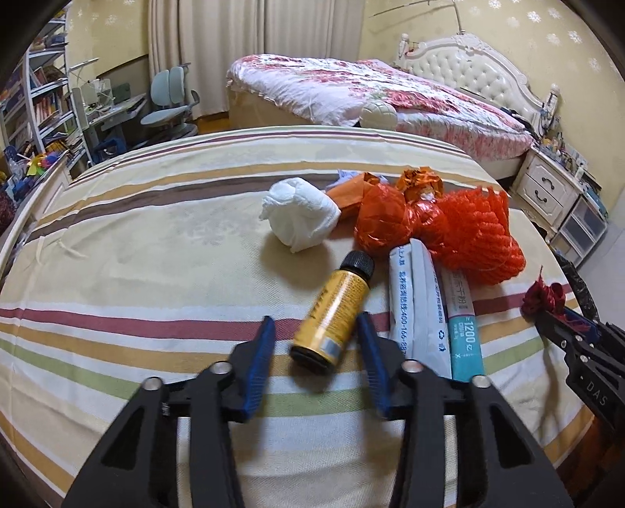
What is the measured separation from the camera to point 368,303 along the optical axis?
13.8 cm

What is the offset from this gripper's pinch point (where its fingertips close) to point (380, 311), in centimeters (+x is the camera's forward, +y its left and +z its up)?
(0.4, -3.8, 0.7)

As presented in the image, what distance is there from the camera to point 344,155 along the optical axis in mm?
262

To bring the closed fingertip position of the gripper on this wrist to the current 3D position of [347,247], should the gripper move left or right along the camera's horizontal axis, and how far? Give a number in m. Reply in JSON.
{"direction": "right", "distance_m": 0.022}

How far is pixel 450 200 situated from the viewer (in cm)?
12.3

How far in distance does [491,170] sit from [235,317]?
1.49 m

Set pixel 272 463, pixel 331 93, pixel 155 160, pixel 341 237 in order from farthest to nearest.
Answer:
1. pixel 331 93
2. pixel 155 160
3. pixel 341 237
4. pixel 272 463

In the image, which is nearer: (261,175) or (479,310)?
(479,310)

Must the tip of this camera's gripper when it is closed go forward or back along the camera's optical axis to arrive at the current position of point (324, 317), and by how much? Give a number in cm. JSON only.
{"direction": "back", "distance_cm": 2.1}

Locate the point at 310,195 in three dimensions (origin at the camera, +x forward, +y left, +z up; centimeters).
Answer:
(12.9, 0.3, 3.7)

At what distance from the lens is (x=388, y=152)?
281 millimetres

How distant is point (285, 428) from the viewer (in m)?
0.09

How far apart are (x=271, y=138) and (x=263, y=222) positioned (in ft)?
0.59

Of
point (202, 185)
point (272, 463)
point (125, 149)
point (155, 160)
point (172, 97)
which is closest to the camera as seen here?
point (272, 463)

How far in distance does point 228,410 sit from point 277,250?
0.371 ft

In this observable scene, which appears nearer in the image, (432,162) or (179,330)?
(179,330)

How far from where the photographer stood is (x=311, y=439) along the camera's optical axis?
89 mm

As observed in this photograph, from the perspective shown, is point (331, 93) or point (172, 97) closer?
point (331, 93)

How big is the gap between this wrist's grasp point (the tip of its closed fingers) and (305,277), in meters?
0.03

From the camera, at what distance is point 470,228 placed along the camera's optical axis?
11.3cm

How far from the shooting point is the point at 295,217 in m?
0.13

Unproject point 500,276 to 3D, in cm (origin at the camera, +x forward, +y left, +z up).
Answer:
(12.5, -12.4, -0.9)

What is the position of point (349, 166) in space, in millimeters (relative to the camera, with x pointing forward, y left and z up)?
(245, -36, 105)

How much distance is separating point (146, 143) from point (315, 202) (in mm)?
2543

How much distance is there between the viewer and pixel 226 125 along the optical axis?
1998mm

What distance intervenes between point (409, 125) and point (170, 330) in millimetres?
703

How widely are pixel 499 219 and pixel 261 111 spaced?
118.4cm
